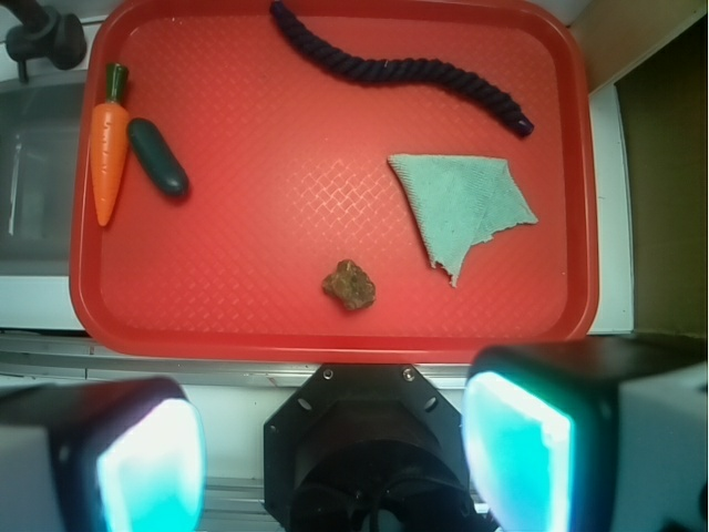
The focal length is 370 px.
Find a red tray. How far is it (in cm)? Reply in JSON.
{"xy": [244, 300], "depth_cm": 27.9}
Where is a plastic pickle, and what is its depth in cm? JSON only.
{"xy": [156, 156], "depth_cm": 26.5}
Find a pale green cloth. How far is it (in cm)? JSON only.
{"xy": [461, 205], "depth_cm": 28.1}
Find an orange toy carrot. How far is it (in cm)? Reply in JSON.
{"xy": [106, 150], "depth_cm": 26.5}
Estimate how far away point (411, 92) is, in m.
0.291
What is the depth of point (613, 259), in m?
0.291
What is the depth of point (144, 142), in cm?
26.6
